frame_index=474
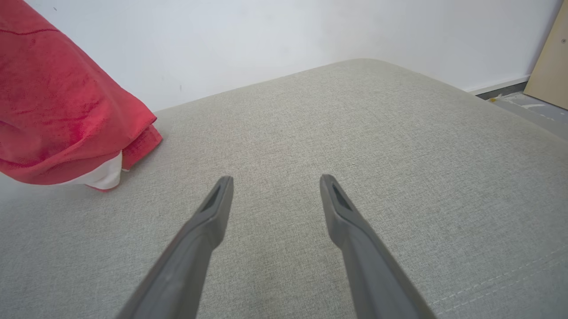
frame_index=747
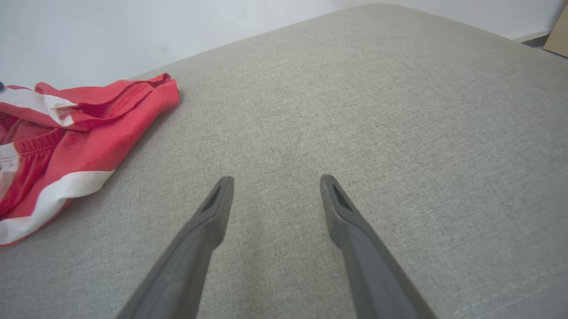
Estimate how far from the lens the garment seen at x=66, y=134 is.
Somewhere near 185 mm.
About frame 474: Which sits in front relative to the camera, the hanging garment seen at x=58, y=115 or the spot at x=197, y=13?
Going with the hanging garment seen at x=58, y=115.
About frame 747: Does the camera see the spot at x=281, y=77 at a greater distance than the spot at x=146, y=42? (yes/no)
No.
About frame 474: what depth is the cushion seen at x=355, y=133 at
Depth: 251 mm.
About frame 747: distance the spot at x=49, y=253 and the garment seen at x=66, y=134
approx 102 mm
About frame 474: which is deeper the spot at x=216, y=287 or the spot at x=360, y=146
The spot at x=360, y=146 is the more distant one.
